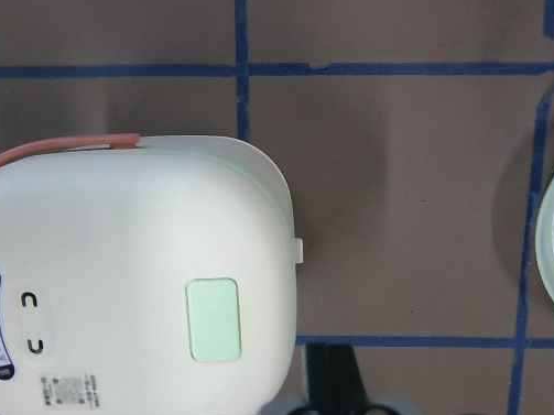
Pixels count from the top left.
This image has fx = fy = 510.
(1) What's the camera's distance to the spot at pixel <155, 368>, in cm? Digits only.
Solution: 26.4
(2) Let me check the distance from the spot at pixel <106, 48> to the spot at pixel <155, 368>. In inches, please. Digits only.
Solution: 10.4
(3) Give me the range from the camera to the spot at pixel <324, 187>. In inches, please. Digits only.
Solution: 16.8
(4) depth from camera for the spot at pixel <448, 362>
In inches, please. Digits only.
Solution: 18.1
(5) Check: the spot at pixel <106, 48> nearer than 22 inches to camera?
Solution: yep
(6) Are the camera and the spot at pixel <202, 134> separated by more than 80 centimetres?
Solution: nope
